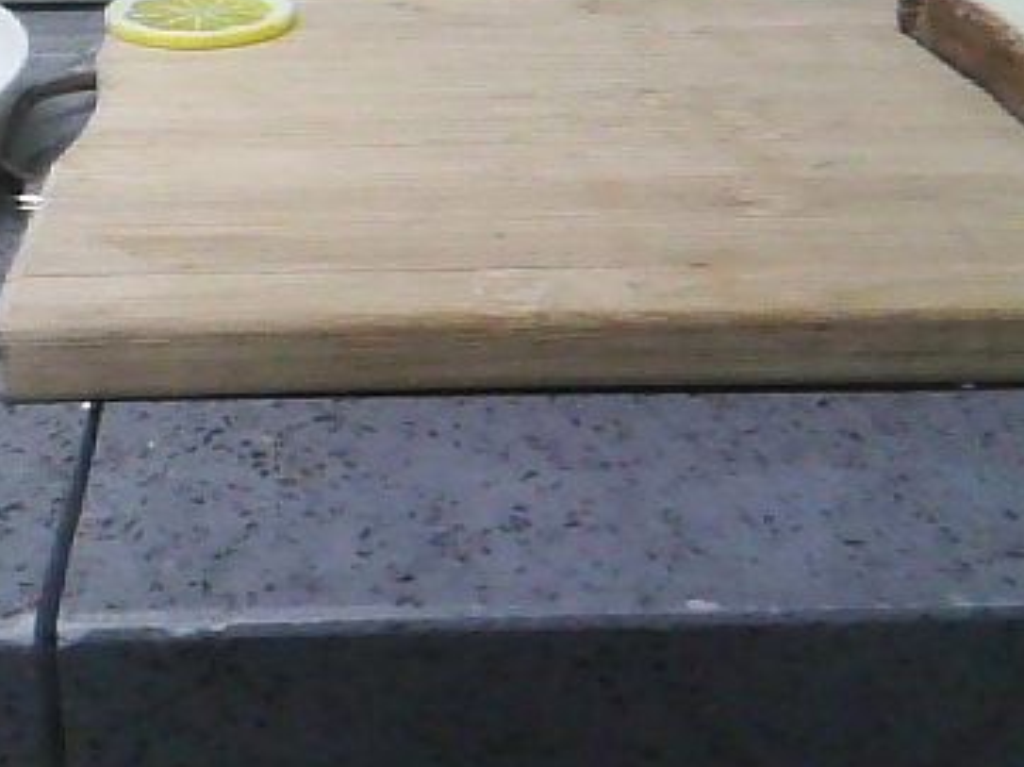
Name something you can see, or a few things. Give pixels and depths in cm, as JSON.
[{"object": "lemon slice", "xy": [256, 18], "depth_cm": 41.2}]
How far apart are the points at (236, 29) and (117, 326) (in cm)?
17.2
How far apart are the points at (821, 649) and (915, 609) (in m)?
0.015
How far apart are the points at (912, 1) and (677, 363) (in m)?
0.206
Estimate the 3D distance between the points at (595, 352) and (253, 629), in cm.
8.7
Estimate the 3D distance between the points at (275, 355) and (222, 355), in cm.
1.0
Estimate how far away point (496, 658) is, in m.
0.210
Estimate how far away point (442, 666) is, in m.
0.210
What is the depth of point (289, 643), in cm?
20.8
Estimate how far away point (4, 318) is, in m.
0.254
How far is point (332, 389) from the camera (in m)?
0.260
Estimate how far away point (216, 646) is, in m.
0.207
